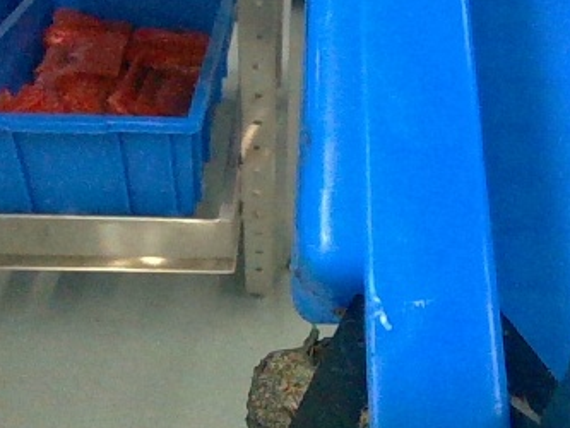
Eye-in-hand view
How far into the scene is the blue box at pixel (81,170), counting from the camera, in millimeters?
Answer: About 943 mm
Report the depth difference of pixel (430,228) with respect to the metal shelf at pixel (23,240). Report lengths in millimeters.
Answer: About -909 mm
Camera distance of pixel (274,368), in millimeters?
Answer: About 104 mm
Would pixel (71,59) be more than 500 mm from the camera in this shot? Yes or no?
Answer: Yes
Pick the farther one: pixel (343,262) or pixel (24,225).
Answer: Pixel (24,225)
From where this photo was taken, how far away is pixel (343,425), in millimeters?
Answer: About 72 mm
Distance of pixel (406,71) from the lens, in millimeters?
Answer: About 84 mm
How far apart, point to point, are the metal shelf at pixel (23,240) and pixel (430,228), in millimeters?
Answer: About 980 mm
